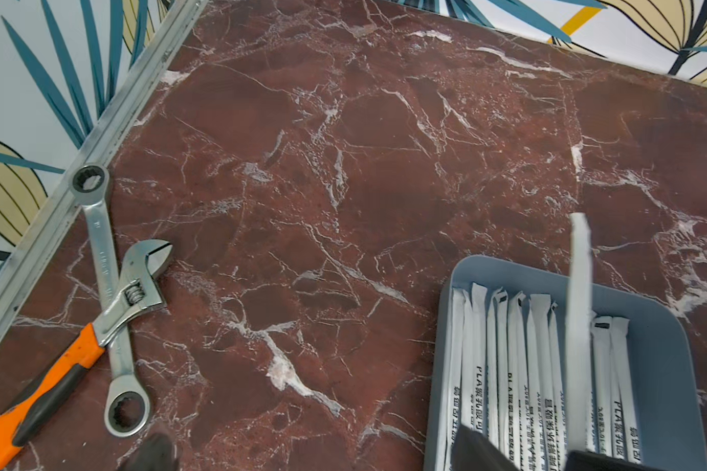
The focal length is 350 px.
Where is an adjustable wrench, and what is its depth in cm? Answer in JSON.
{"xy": [13, 428], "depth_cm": 24.2}
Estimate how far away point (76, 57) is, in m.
0.364
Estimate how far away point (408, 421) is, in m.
0.269
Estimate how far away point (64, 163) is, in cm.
38.2
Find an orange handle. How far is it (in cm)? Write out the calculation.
Pixel: (46, 392)
Edge pixels: (29, 383), (56, 409)
Size in the image = √((56 − 29)² + (409 − 383)²) = 37 px
Real size ≈ 2.8 cm
Depth = focal length × real size / size in the image = 350 × 2.8 / 37 = 26.5 cm
